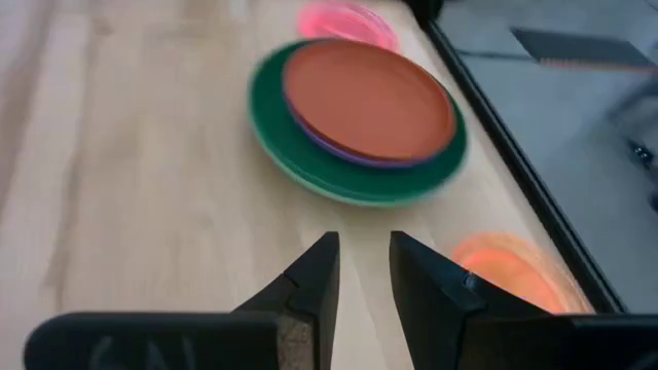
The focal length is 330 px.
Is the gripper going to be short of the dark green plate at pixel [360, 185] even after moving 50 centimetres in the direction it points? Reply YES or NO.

NO

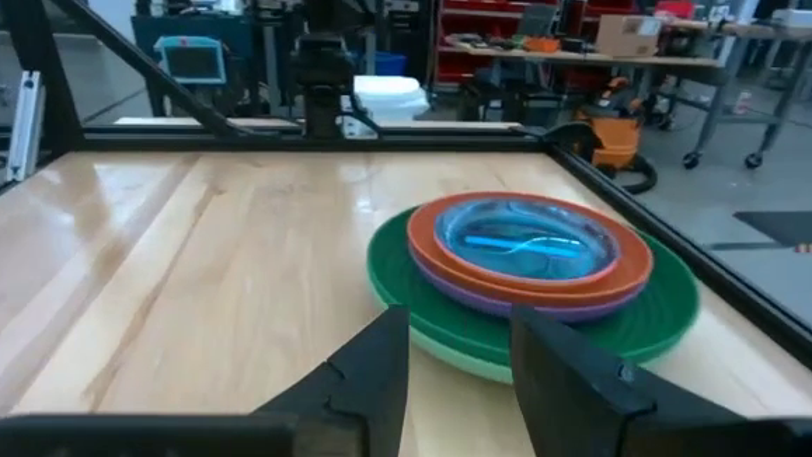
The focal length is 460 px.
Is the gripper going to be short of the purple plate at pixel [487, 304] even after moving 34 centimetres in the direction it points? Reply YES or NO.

NO

